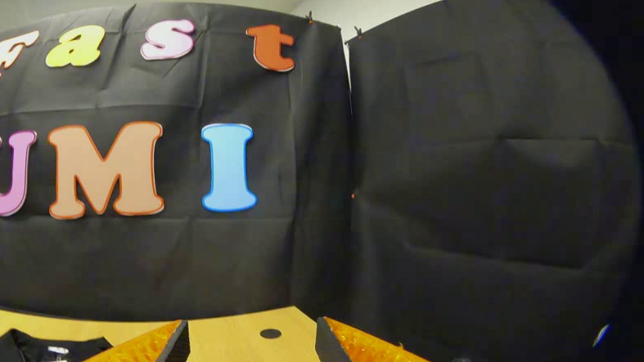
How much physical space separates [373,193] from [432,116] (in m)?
0.444

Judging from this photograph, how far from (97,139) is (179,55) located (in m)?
0.459

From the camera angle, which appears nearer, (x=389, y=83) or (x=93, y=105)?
(x=93, y=105)

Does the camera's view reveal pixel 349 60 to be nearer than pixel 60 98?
No

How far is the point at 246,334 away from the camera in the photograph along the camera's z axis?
1.572 feet

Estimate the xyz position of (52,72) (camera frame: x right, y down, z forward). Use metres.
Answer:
(-0.845, -0.512, 0.503)

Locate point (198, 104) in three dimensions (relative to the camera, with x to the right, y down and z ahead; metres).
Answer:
(-0.378, -0.302, 0.787)

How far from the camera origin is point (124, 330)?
1.280ft

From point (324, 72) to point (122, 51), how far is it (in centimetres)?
83.7

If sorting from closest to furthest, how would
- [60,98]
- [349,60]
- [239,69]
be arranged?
1. [60,98]
2. [239,69]
3. [349,60]

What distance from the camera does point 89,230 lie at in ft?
1.740

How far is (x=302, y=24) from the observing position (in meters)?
1.213

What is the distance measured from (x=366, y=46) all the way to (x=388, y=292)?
1.361 meters

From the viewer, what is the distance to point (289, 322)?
0.568m

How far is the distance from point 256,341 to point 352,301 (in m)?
0.705

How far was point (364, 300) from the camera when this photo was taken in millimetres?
1035

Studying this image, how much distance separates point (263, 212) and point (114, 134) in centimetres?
55.0

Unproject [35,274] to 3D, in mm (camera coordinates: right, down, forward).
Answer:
(-811, 274, 393)

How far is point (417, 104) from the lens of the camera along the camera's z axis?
3.413 ft

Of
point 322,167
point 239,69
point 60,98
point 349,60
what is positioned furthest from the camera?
point 349,60

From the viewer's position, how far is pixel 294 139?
0.988 meters

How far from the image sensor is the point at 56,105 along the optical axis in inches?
20.04

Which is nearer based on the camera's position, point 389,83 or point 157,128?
point 157,128
